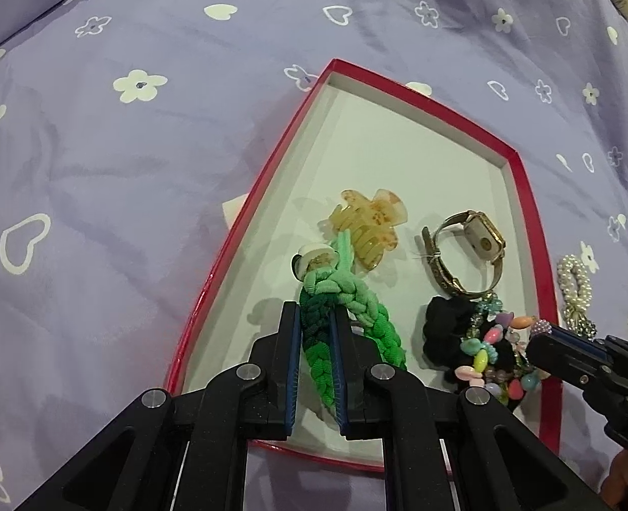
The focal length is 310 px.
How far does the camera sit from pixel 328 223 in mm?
183

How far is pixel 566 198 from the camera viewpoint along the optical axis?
11.51 inches

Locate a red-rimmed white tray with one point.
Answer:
[433, 103]

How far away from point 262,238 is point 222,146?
0.071 metres

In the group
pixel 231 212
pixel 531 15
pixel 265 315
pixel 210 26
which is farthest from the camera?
pixel 531 15

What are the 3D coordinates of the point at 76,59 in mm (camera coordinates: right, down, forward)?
(-215, -171, 175)

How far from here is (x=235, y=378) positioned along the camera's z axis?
0.077 m

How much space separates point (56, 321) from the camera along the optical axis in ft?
0.345

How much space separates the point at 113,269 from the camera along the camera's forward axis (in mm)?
127

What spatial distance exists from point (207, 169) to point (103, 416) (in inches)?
5.73

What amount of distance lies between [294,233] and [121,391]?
0.121 m

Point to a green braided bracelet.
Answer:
(362, 314)

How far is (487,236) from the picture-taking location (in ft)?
0.634

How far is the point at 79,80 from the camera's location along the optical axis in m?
0.169

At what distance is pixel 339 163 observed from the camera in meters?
0.210

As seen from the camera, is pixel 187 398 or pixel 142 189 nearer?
pixel 187 398

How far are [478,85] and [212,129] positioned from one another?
34.3cm

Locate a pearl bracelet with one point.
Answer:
(576, 280)

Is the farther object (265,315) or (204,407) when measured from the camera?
(265,315)

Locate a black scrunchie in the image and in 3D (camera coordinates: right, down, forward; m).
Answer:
[443, 330], at (0.068, 0.040, 0.151)

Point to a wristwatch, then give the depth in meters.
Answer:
[469,254], 0.205 meters

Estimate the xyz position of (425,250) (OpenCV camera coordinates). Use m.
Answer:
(0.073, -0.003, 0.195)
